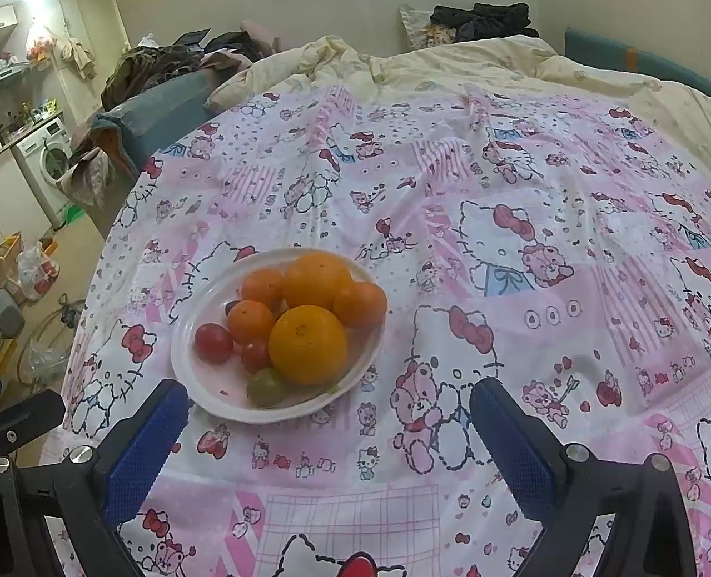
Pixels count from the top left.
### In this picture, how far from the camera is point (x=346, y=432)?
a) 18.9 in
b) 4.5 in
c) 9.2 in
c)

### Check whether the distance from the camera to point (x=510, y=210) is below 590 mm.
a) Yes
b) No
a)

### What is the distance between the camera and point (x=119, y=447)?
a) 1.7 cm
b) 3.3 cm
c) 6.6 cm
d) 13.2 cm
c)

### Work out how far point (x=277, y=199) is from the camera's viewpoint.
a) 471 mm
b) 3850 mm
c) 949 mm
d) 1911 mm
a)

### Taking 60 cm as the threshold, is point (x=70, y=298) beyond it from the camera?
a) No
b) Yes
b)

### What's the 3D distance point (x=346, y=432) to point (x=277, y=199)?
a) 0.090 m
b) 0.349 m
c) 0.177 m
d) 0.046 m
b)

